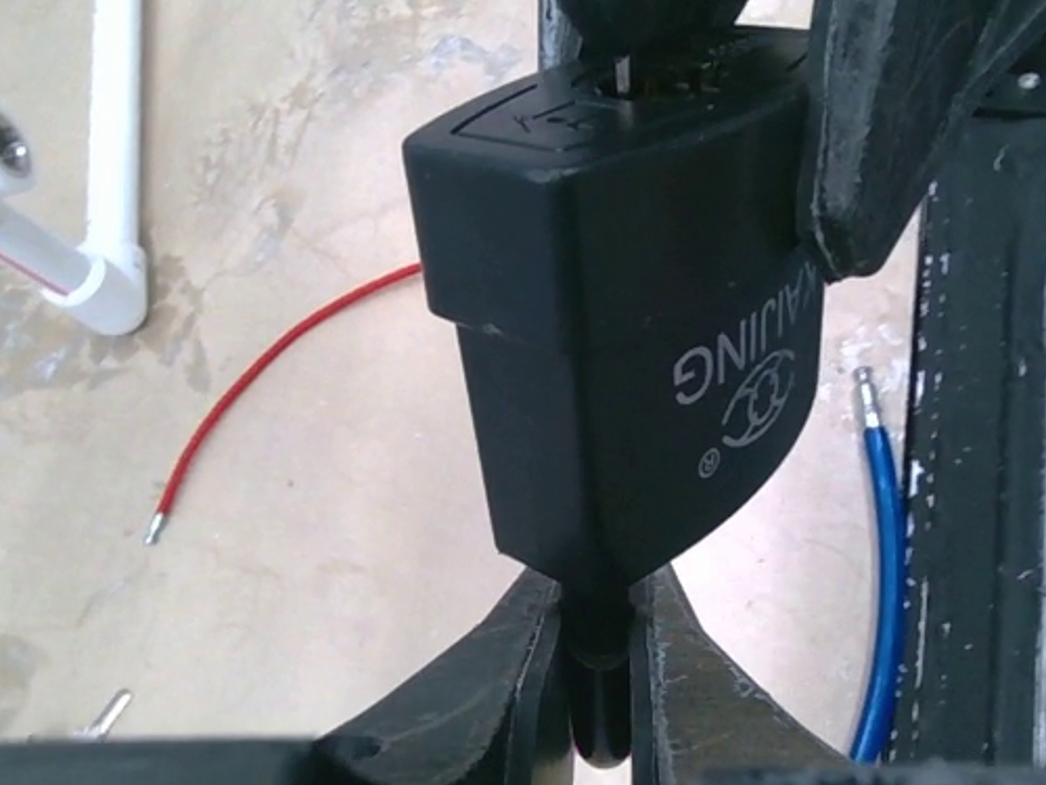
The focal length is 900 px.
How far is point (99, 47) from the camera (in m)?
0.527
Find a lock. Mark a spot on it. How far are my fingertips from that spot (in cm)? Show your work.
Where the fingertips would meet: at (607, 572), depth ≈ 14.8 cm
Lock: at (601, 187), depth ≈ 7.1 cm
Forward = object depth - fingertip depth = 7.1 - 14.8 = -7.7 cm
Right of the fingertips ≈ 0.4 cm
Down from the fingertips ≈ -4.3 cm
Distance = sqrt(forward^2 + right^2 + down^2) = sqrt((-7.7)^2 + 0.4^2 + (-4.3)^2) = 8.8 cm
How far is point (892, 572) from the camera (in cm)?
40.3
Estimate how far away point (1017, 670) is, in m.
0.387
